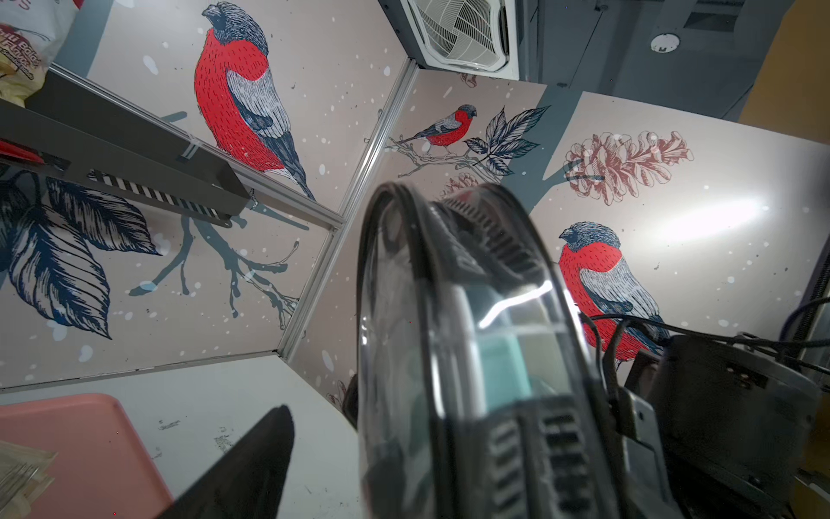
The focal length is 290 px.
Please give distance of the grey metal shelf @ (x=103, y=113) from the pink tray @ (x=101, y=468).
17 inches.
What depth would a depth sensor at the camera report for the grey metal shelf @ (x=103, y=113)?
16 inches.
